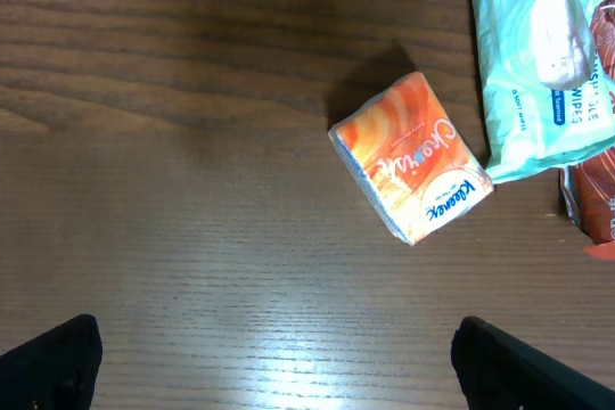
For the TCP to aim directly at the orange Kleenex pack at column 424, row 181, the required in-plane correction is 0.073 meters to the right and 0.003 meters up.
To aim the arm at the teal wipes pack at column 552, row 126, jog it 0.136 meters to the right and 0.028 meters up.
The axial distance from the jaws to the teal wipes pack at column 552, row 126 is 0.108 meters.
